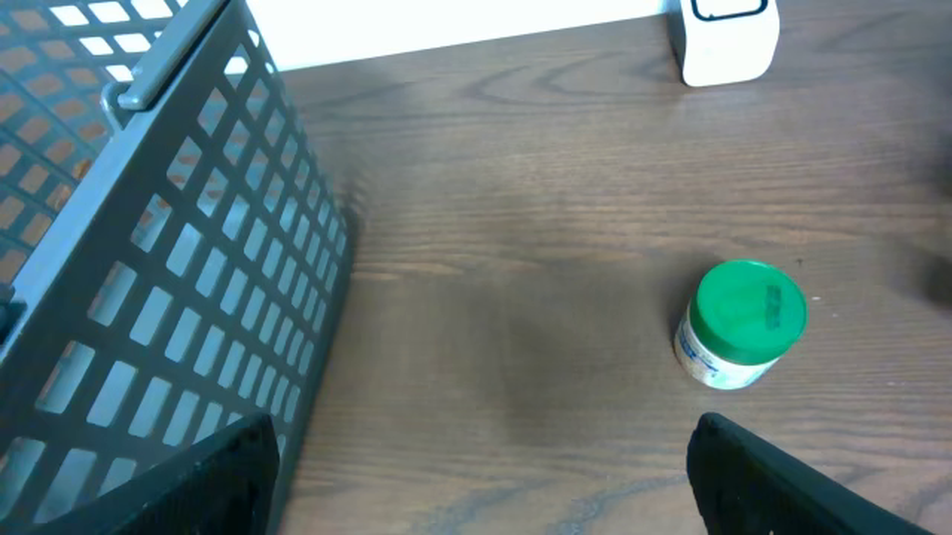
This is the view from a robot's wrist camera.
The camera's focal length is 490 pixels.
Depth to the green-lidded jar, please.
The green-lidded jar sits about 11.6 inches away.
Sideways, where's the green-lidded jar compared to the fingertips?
Around 6.4 inches right.
